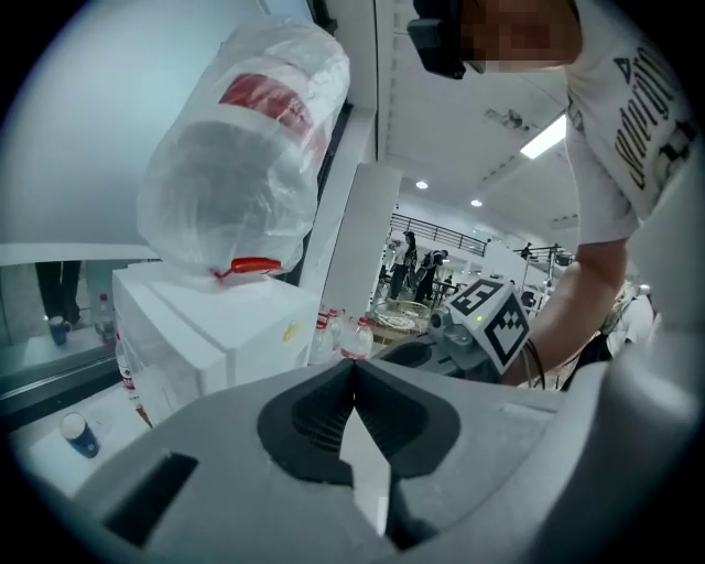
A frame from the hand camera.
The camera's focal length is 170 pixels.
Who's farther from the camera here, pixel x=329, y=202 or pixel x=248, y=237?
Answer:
pixel x=329, y=202
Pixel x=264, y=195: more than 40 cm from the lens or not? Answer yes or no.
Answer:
no
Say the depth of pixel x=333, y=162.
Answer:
159.8 cm
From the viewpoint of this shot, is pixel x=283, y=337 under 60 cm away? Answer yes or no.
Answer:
yes
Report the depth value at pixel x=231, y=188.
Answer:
19.4 cm
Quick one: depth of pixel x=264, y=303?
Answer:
28.1 cm
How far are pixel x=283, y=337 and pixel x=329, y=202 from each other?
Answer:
162.3 cm
